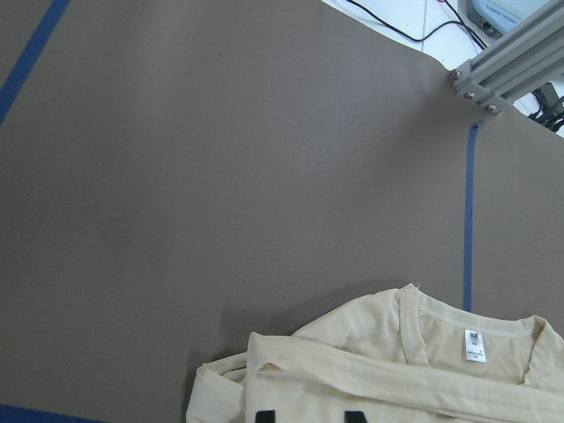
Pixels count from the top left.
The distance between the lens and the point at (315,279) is 320 mm.
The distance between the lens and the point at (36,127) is 268 mm.
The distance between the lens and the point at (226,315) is 284 mm.
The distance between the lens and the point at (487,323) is 378 mm.
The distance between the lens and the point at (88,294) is 252 mm.
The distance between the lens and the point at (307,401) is 286 mm.
